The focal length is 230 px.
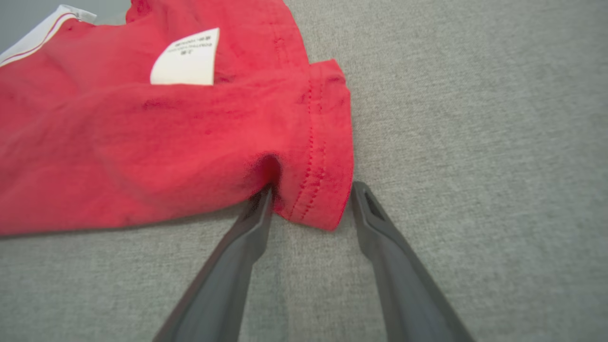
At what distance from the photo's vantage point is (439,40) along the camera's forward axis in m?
0.13

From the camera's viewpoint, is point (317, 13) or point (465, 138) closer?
point (465, 138)

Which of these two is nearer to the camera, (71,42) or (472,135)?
(472,135)

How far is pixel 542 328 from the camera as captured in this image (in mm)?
72

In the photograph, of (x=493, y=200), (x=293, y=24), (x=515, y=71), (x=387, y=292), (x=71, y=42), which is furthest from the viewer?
(x=71, y=42)

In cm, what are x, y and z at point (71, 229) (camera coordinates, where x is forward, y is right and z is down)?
(11.8, -12.1, 3.1)

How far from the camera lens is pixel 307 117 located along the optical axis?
92 mm

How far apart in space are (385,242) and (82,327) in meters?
0.14

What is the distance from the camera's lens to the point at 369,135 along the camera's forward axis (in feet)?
0.36

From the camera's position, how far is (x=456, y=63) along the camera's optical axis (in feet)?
0.40

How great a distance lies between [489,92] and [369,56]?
63 millimetres

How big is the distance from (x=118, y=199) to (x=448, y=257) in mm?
142

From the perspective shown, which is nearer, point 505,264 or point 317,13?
point 505,264

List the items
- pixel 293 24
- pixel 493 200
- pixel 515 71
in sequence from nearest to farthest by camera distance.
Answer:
pixel 493 200 < pixel 515 71 < pixel 293 24

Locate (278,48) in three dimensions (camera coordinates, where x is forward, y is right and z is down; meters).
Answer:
(0.146, -0.016, -0.077)

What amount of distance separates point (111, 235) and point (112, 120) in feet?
0.19

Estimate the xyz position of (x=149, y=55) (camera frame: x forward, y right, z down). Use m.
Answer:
(0.154, -0.103, -0.078)

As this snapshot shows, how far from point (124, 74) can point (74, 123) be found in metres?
0.06

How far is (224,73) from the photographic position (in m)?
0.13

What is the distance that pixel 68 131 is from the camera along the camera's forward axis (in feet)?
0.34

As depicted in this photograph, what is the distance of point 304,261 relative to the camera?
0.09m

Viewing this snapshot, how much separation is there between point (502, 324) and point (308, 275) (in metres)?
0.07

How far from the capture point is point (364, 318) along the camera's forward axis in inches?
3.25
